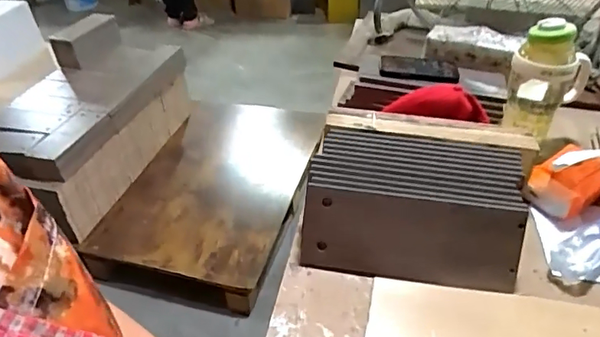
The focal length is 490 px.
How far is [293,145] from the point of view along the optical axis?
9.343 ft

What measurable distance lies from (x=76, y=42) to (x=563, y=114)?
227.2 cm

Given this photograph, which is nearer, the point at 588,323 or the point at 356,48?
the point at 588,323

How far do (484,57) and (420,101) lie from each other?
0.313m

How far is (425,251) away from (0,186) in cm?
56.7

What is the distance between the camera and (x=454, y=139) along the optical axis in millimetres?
798

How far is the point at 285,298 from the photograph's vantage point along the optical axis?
67.0 centimetres

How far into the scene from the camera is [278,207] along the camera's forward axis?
6.475 ft

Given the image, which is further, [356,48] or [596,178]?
[356,48]

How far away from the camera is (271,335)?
61.8 centimetres

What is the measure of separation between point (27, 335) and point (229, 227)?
5.695ft

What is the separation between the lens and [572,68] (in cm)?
83.7

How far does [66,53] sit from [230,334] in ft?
5.093

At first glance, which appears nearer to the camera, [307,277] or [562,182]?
[307,277]

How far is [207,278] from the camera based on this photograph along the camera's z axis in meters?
1.710

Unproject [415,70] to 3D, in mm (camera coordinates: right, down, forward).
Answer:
(256, -217, 1091)

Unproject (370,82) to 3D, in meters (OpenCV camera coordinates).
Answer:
(0.151, -0.183, 1.046)

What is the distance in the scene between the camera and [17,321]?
0.610 feet

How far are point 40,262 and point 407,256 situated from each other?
555 mm

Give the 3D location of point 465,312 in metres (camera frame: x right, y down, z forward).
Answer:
(0.219, 0.190, 0.651)

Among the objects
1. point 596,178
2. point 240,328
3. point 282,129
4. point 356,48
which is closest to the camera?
point 596,178

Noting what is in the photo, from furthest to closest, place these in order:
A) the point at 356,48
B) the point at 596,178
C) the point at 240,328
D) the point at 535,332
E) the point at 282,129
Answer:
the point at 282,129
the point at 240,328
the point at 356,48
the point at 596,178
the point at 535,332

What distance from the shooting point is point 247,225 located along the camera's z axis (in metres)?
1.915
